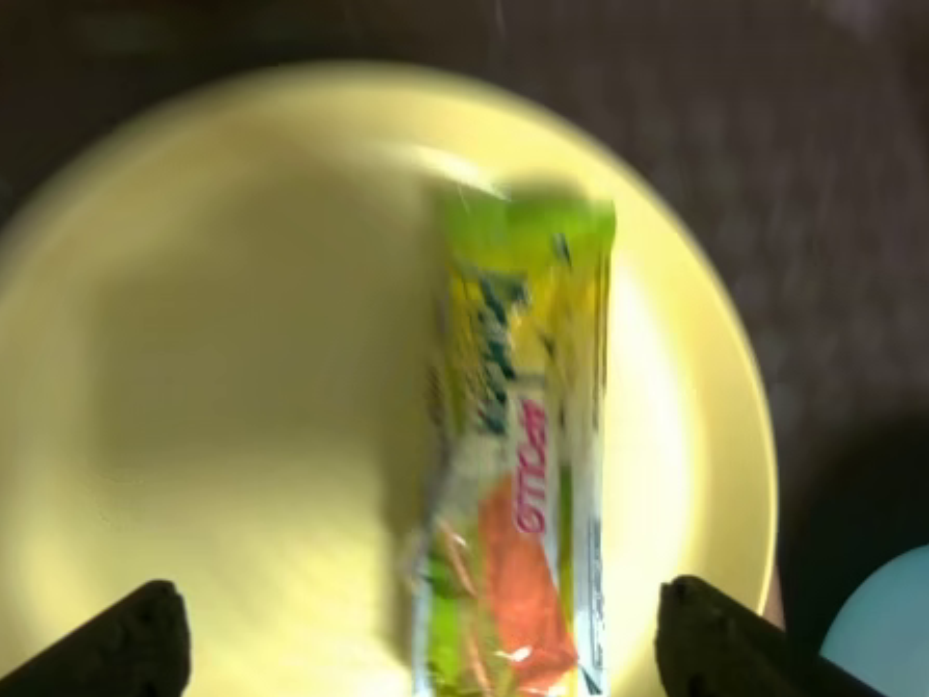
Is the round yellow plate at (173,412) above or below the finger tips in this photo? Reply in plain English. In the photo, the round yellow plate at (173,412) is above the finger tips.
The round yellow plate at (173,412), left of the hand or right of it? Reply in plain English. The answer is left.
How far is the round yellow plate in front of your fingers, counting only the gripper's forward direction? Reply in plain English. The round yellow plate: 6.9cm.
